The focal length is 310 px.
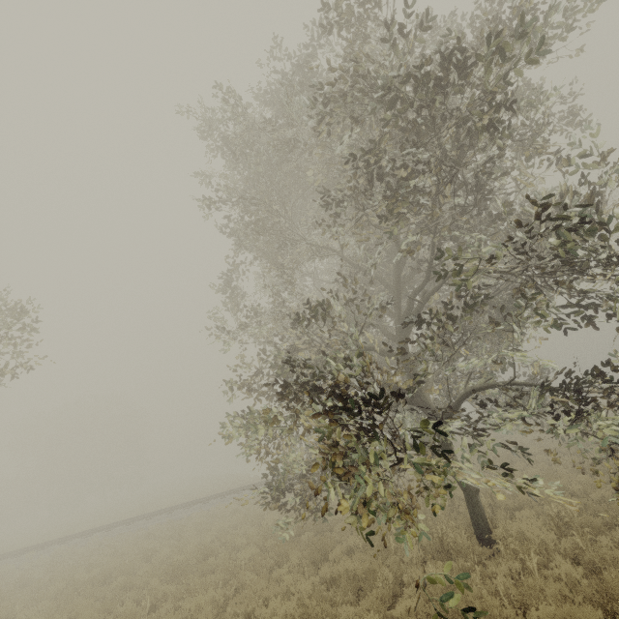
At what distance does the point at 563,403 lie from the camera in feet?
19.9

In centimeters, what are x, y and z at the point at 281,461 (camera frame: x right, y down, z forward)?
(-95, 528, 1072)

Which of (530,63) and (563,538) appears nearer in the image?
(530,63)

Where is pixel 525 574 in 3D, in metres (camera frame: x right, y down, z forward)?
(4.23, 5.18, 6.06)

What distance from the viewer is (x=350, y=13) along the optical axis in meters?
6.03

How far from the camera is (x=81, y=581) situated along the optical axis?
11695 millimetres

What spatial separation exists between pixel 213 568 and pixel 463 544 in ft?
26.9

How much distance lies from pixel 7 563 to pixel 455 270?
90.5 ft

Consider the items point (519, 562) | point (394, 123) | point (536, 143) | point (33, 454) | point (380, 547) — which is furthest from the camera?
point (33, 454)

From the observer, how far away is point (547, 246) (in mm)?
7605

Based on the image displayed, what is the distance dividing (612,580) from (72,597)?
550 inches

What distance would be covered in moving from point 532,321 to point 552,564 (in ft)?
16.2

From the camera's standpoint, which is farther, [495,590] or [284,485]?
[284,485]

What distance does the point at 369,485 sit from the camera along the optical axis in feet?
12.3

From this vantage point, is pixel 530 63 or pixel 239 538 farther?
pixel 239 538

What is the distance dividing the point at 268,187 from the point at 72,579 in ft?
55.1

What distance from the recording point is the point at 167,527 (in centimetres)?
1772

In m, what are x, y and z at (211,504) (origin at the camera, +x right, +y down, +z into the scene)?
(-6.95, 13.80, 21.92)

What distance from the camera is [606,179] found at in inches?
202

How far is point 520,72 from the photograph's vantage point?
4074 mm

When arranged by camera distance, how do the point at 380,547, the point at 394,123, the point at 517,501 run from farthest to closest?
the point at 517,501, the point at 380,547, the point at 394,123
